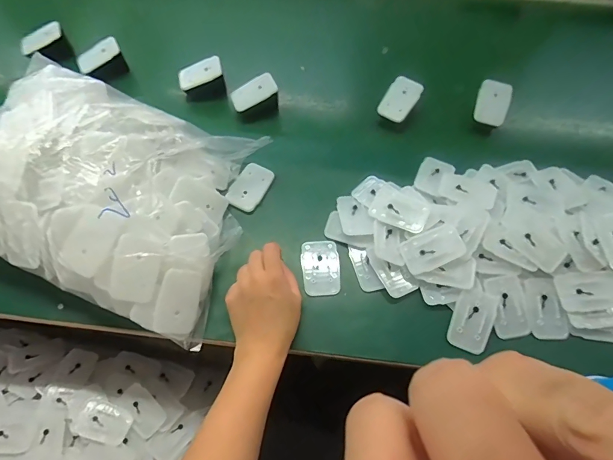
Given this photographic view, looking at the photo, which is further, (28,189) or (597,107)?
(597,107)

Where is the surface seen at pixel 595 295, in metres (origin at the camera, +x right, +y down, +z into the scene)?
(0.329, 0.075, 0.430)

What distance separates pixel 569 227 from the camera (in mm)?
459

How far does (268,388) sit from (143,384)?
0.923ft

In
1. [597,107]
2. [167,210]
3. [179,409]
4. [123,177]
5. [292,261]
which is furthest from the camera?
[597,107]

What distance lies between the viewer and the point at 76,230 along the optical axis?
15.19 inches

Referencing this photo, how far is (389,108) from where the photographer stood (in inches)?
21.80

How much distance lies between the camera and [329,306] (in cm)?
44.5

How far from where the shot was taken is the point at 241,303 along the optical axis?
15.88 inches

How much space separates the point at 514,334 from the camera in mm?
431

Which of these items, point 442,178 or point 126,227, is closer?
point 126,227

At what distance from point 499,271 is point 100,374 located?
56.1 cm

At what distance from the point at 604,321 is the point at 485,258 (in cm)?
14.5

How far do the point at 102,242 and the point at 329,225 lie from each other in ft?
0.846

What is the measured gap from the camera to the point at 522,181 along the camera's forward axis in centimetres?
50.4

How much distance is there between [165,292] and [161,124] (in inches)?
8.26

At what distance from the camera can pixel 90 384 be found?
537 millimetres

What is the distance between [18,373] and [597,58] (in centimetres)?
119.8

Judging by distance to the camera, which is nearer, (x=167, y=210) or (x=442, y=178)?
(x=167, y=210)

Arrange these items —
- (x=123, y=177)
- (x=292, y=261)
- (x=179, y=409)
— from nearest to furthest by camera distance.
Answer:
(x=123, y=177) → (x=292, y=261) → (x=179, y=409)

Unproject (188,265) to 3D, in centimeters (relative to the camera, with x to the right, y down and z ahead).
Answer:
(-12.8, 3.9, 40.9)

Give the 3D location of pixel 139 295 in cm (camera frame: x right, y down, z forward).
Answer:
(-17.4, 6.9, 39.2)

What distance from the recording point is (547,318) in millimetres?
434
